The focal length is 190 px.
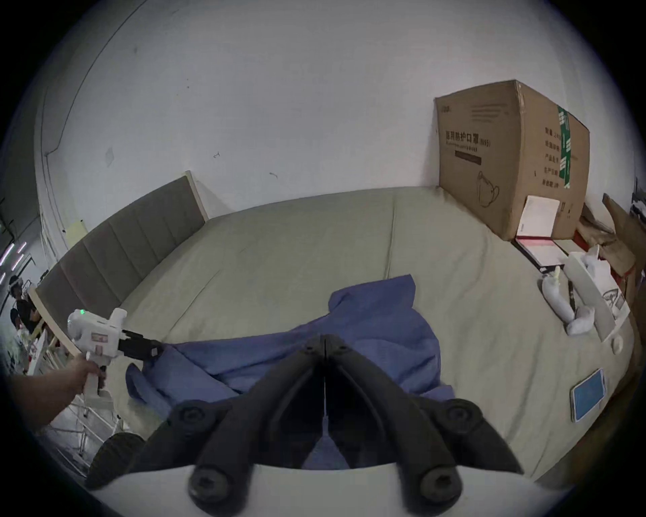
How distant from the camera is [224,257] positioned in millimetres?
631

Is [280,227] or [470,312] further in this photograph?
[280,227]

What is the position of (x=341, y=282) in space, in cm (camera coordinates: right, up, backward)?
(4.0, -5.1, -41.7)

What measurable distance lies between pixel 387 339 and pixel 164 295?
27.17 inches

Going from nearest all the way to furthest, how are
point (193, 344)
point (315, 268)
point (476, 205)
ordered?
point (193, 344)
point (315, 268)
point (476, 205)

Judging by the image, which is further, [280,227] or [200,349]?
[280,227]

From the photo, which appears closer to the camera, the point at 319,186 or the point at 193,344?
the point at 193,344

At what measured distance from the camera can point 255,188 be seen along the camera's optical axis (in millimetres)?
1052

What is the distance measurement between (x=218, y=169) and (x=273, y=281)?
38.03 inches

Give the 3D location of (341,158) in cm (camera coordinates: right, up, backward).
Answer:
(9.7, 52.6, -90.7)

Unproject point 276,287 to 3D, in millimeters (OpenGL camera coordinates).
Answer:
(-110, -69, -441)

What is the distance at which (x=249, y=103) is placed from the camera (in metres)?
0.75

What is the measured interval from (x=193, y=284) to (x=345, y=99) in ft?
3.39

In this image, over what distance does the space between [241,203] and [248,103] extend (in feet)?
2.01

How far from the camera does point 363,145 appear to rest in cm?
85.6

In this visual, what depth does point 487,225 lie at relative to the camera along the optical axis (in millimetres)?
502

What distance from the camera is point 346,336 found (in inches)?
11.11

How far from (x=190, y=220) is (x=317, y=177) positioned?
83.9 centimetres

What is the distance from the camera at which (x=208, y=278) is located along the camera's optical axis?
535 mm

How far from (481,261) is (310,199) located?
0.83 m

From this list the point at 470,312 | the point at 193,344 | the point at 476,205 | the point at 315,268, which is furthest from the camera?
the point at 476,205

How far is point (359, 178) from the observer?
960 millimetres

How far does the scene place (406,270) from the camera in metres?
0.40
